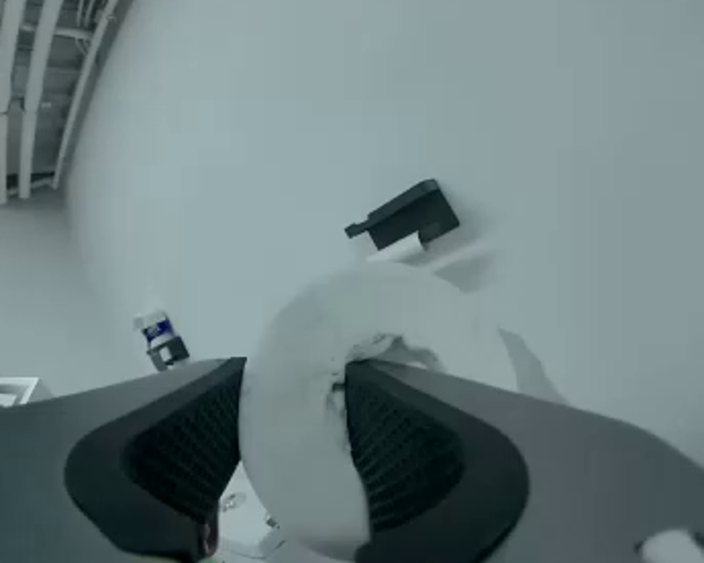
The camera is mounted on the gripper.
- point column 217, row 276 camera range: 36 inches
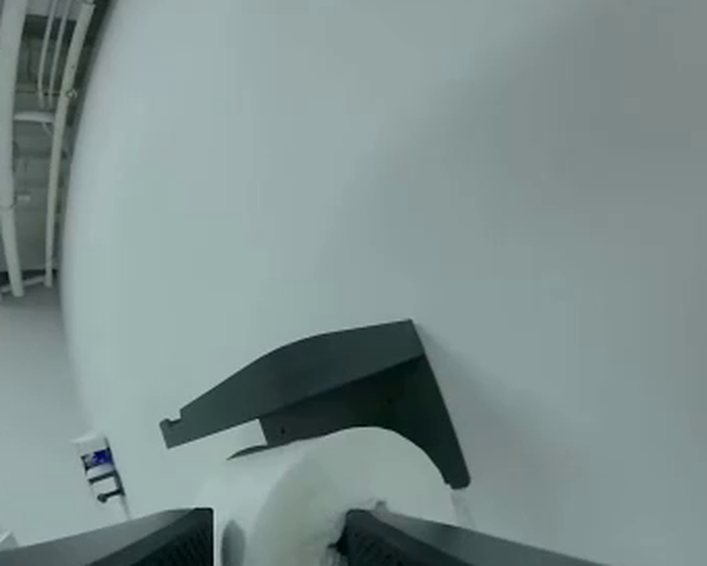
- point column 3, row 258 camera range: 45 inches
